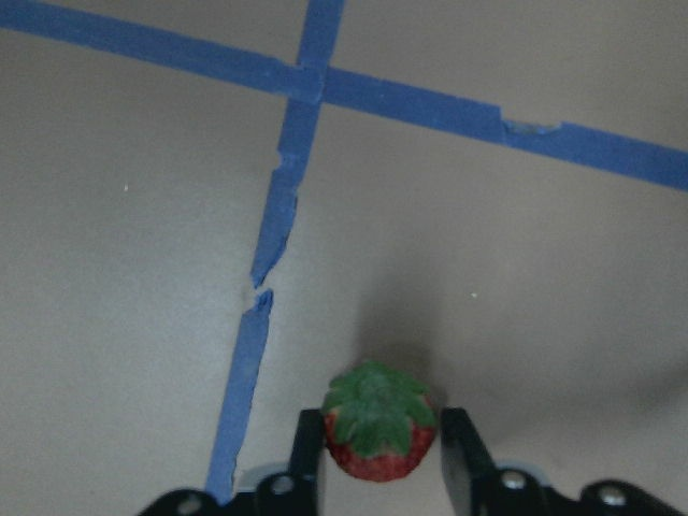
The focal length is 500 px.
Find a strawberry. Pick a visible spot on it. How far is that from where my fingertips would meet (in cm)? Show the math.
Where the fingertips would meet: pixel (383, 439), depth ≈ 16.0 cm
Strawberry: pixel (381, 421), depth ≈ 13.7 cm
Ahead = object depth − fingertip depth = 13.7 − 16.0 = -2.3 cm
Right of the fingertips ≈ -0.2 cm
Down from the fingertips ≈ -1.3 cm
Total distance = √(ahead² + right² + down²) = √((-2.3)² + (-0.2)² + (-1.3)²) = 2.6 cm
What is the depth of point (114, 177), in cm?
15.9
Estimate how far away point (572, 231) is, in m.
0.140
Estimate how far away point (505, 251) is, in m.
0.144
